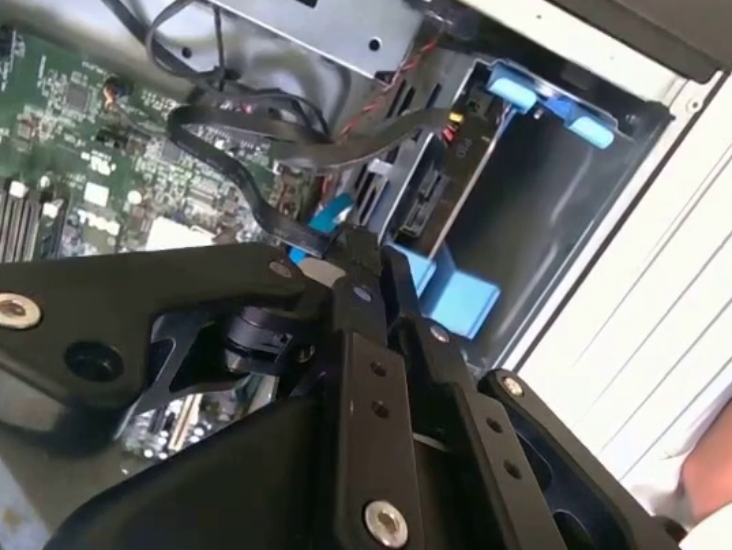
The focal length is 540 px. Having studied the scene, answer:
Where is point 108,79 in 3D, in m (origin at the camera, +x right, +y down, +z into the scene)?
(-0.142, -0.107, 0.293)

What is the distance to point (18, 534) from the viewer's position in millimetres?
60

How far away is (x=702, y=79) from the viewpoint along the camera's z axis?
0.571 feet

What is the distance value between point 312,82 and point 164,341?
0.846 feet

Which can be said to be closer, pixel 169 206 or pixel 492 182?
pixel 492 182

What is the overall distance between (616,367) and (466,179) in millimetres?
305

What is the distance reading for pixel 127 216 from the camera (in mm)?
334

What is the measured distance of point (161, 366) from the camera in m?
0.091

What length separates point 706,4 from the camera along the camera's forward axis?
16.5 centimetres

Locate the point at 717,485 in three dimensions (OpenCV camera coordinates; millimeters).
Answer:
(335, 200, 514)

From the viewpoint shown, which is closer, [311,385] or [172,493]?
[172,493]

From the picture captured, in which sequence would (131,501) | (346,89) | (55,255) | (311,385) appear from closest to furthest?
(131,501) < (311,385) < (346,89) < (55,255)

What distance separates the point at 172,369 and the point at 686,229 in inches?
15.51

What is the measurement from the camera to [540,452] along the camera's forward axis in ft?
0.346

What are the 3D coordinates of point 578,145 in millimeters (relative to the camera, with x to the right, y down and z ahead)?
(93, -56, 238)

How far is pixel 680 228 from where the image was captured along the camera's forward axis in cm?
38.5

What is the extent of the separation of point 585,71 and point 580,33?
0.068ft

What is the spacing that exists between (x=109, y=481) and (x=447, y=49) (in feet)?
0.651

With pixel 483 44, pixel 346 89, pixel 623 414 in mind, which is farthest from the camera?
pixel 623 414

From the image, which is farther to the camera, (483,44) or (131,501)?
(483,44)

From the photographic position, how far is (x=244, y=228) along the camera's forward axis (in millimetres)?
342

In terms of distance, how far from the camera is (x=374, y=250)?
0.150m

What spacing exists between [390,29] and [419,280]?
105mm
